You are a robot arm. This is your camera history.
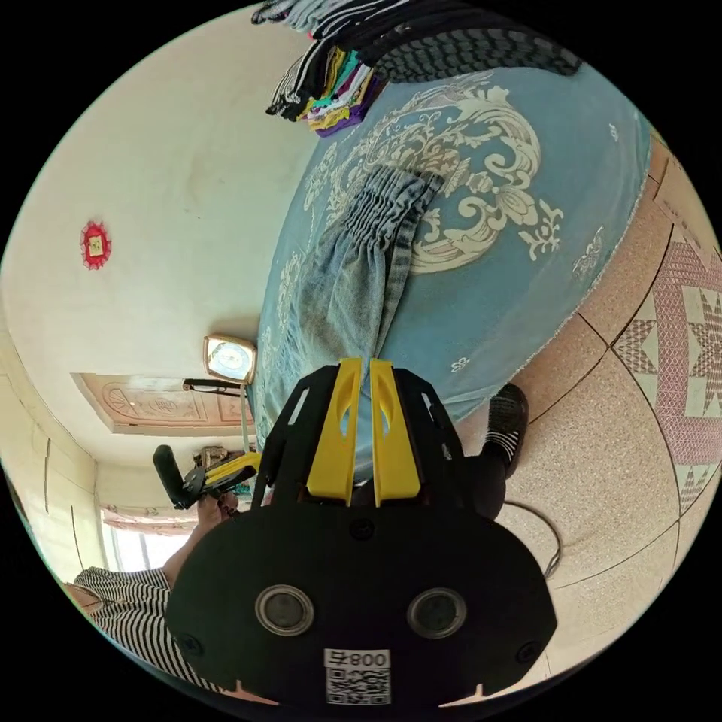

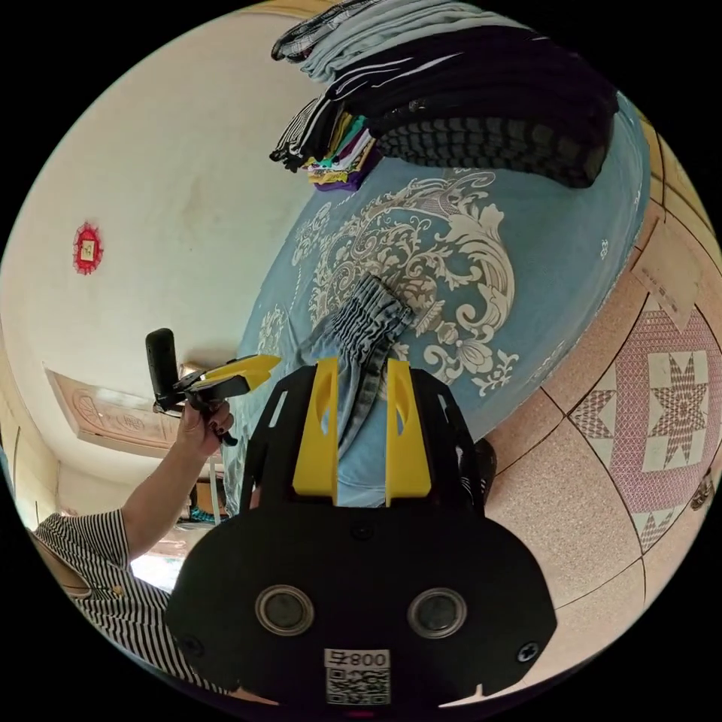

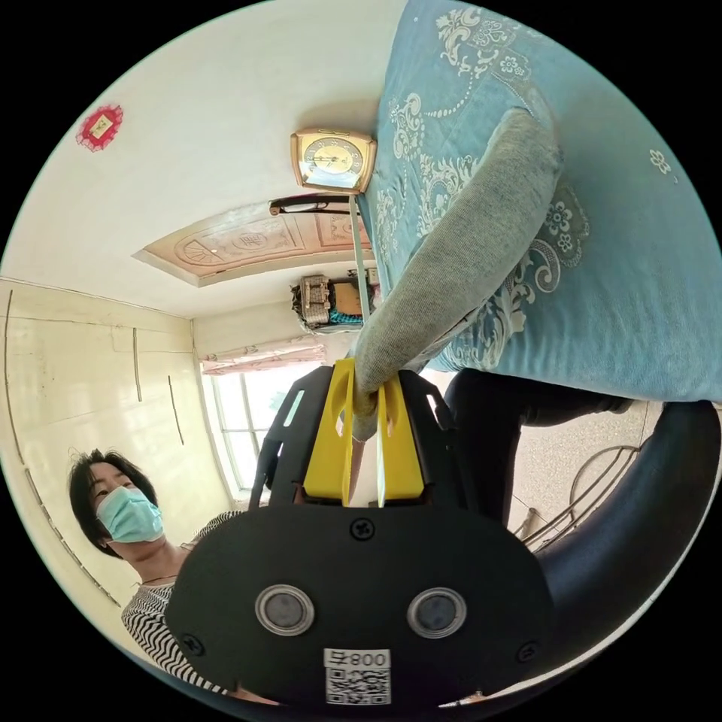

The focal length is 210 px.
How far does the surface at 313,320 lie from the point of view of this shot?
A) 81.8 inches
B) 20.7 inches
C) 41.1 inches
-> A
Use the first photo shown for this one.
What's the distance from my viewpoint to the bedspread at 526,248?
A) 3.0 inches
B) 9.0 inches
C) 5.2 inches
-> C
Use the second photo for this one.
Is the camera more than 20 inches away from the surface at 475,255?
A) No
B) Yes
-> A
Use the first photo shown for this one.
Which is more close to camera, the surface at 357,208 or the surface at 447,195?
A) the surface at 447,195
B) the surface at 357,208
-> A
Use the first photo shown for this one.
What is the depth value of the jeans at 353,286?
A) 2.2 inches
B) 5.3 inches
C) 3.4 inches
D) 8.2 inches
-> D
